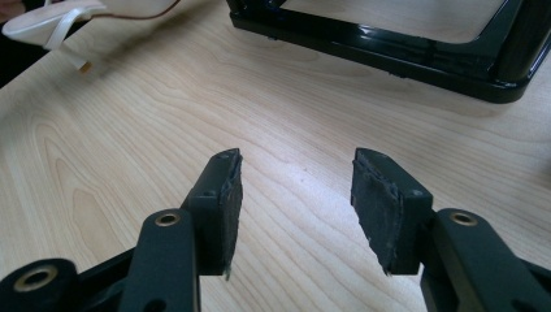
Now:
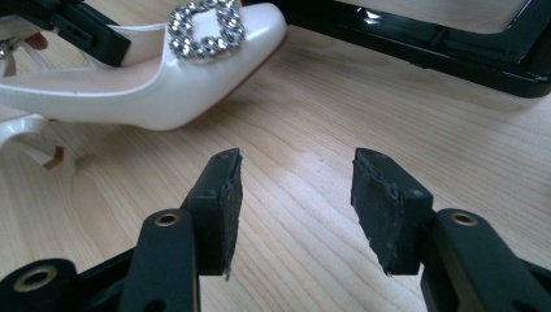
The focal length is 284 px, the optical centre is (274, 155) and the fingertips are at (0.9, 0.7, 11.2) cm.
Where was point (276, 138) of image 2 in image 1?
[262, 150]
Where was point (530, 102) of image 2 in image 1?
[502, 107]
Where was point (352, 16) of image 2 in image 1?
[336, 30]
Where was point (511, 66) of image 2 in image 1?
[481, 74]
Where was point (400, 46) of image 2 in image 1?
[381, 58]
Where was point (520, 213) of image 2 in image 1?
[491, 216]
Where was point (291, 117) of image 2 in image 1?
[277, 129]
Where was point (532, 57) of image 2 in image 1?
[499, 65]
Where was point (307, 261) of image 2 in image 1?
[290, 268]
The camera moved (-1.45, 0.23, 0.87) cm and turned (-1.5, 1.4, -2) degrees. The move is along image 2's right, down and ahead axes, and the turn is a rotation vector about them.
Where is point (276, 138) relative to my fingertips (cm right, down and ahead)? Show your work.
In image 1: (262, 150)
Lens distortion: small
Without the rotation = (262, 150) rotated by (1.5, -1.4, 2) degrees = (255, 142)
Shift in x = 255 - 276 = -21 px
Pixels from centre = 255 - 274 = -19 px
Depth = (focal length * move right - pixels from centre * move ahead) / shift = (284 * (-1.45) - (-19) * 0.87) / (-21) = (-411.8 - (-16.53)) / (-21) = -395.27 / (-21) = 18.8 cm
Right of the camera = (x - centre x) * depth / focal length = (276 - 274) * 18.8 / 284 = 0.1 cm
Down from the camera = (y - centre y) * depth / focal length = (138 - 155) * 18.8 / 284 = -1.1 cm
From the fingertips = (right, down, depth) - fingertips = (0.1, -1.1, 18.8) - (0.9, 0.7, 11.2) = (-0.8, -1.8, 7.6) cm
Between the fingers? no
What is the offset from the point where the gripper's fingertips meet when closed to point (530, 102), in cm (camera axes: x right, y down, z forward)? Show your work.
In image 1: (502, 107)
Lens distortion: small
Without the rotation = (502, 107) rotated by (1.5, -1.4, 2) degrees = (493, 108)
Shift in x = 493 - 530 = -37 px
Pixels from centre = 493 - 274 = 219 px
Depth = (focal length * move right - pixels from centre * move ahead) / shift = (284 * (-1.45) - 219 * 0.87) / (-37) = (-411.8 - 190.53) / (-37) = -602.33 / (-37) = 16.3 cm
Right of the camera ≈ 14.9 cm
Down from the camera ≈ -3.1 cm
From the fingertips = (right, down, depth) - fingertips = (14.9, -3.1, 16.3) - (0.9, 0.7, 11.2) = (14.0, -3.8, 5.1) cm
Between the fingers? no
